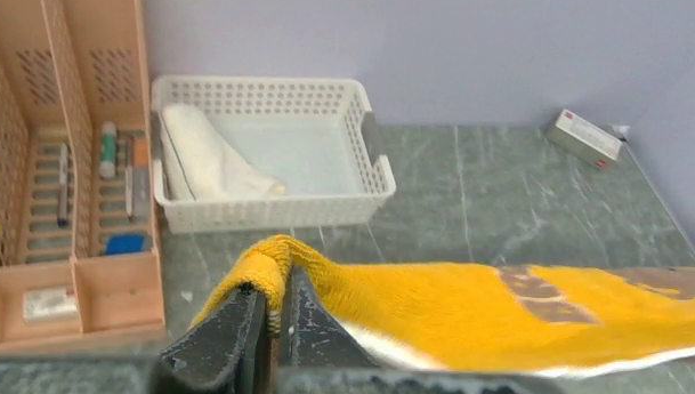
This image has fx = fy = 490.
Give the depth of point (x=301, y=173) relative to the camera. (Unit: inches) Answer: 28.1 in
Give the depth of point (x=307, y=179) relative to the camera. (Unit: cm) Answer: 70.8 cm
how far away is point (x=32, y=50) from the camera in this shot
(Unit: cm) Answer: 54.4 cm
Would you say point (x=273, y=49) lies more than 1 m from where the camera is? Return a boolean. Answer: false
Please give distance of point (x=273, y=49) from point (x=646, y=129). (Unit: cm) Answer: 71.7 cm
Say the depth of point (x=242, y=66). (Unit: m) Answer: 0.669 m
